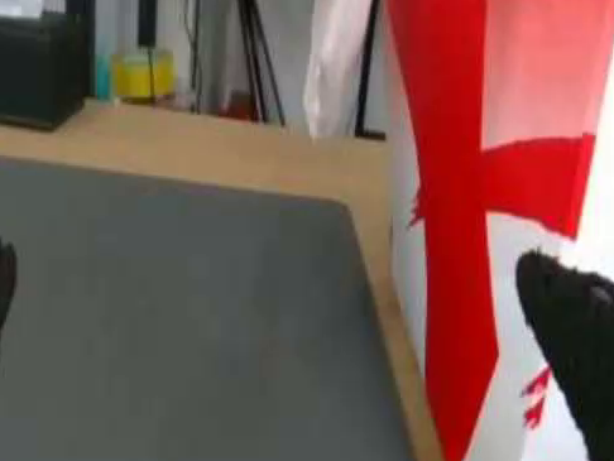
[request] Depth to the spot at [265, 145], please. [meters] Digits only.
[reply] 0.79
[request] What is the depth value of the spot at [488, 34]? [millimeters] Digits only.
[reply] 281
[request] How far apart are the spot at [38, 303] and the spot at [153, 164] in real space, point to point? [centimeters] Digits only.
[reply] 27
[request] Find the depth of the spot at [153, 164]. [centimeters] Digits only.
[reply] 68
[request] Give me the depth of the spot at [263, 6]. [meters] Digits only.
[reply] 3.02
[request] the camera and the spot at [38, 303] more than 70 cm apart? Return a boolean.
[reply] False
